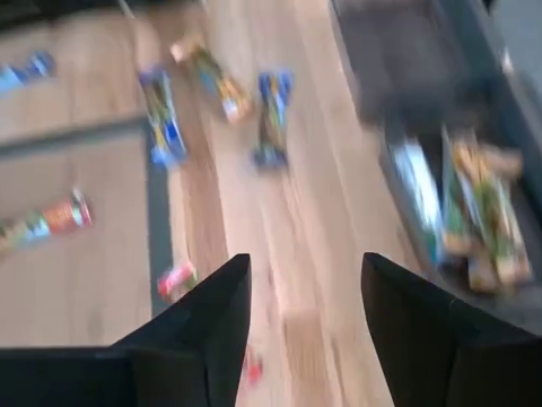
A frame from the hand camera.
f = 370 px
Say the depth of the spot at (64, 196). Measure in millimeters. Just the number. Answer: 447
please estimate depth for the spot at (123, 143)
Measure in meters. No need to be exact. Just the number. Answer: 0.46
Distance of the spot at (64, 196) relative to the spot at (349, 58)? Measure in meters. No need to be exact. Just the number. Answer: 0.39
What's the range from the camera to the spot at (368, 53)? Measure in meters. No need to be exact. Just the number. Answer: 0.46
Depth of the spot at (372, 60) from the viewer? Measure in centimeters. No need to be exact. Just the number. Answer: 45
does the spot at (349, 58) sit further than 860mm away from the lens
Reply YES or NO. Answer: NO
